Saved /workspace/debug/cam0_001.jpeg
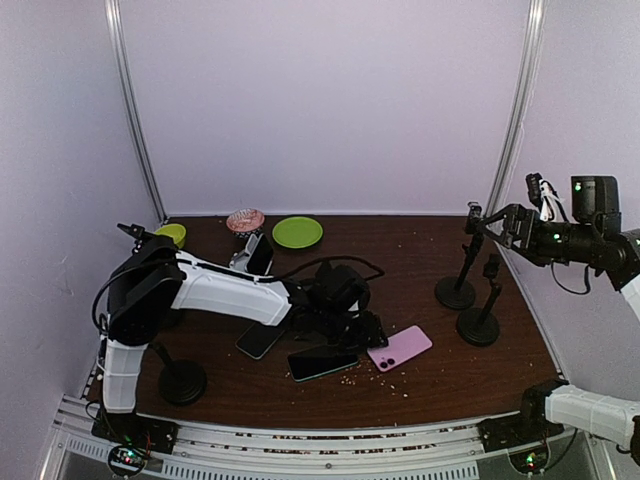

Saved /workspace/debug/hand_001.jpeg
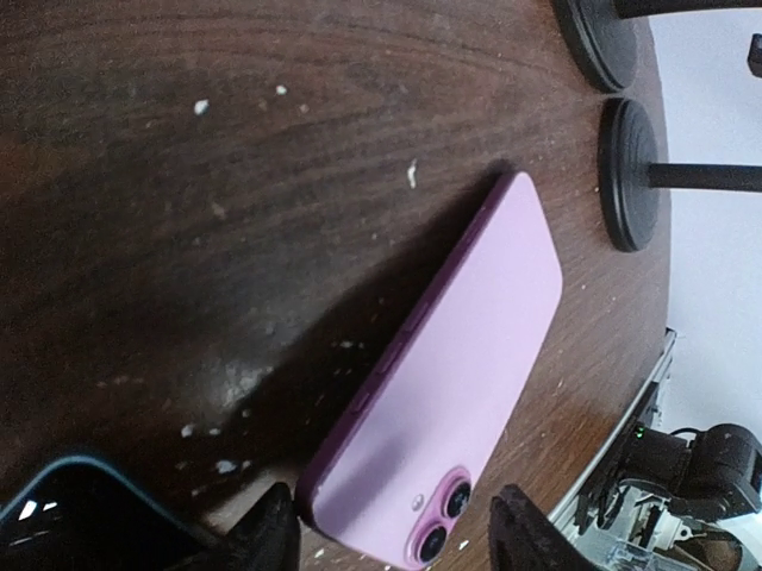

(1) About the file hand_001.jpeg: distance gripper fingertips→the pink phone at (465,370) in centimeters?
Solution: 4.8 cm
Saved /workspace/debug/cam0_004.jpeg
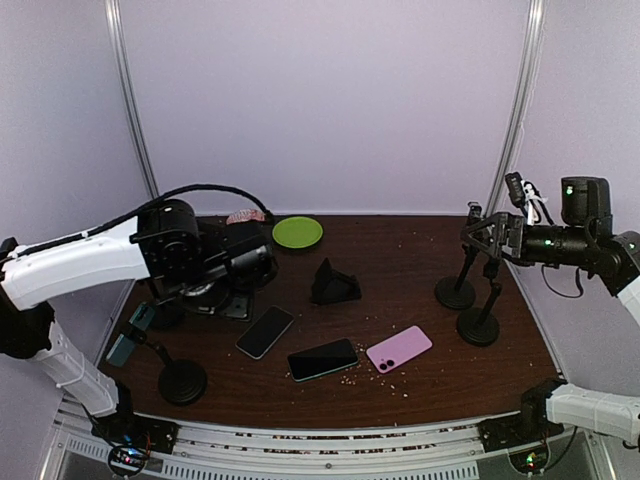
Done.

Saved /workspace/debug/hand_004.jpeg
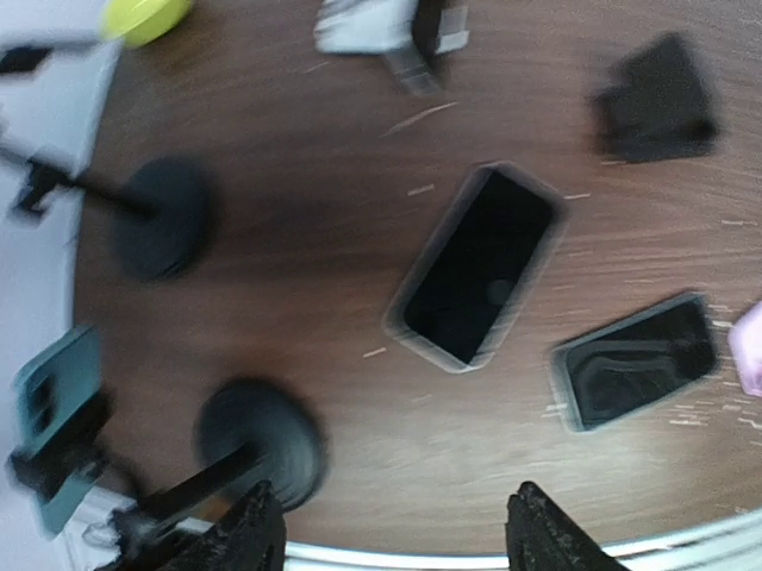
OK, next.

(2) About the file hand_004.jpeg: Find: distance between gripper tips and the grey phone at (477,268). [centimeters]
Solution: 21.2 cm
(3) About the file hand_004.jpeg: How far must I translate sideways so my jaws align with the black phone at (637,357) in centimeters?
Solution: Right: 18.6 cm
